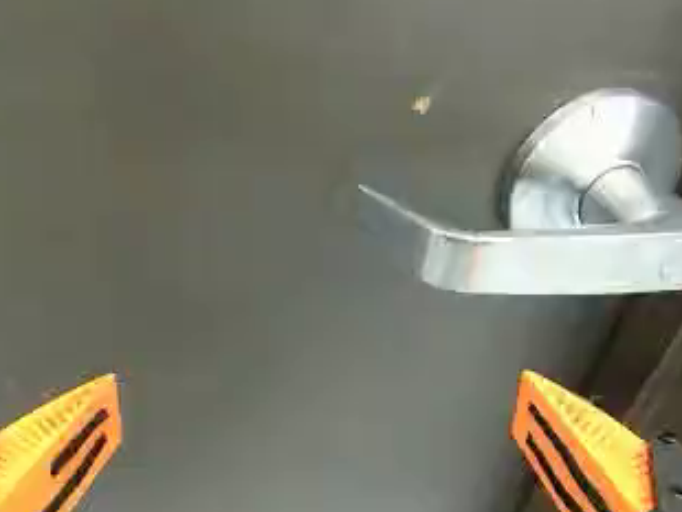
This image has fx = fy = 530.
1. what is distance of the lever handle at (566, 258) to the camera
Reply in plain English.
The camera is 192 mm from the lever handle at (566, 258).
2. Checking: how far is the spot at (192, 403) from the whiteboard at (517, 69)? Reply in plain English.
I don't see any whiteboard in this image.
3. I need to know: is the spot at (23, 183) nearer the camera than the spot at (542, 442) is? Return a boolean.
false
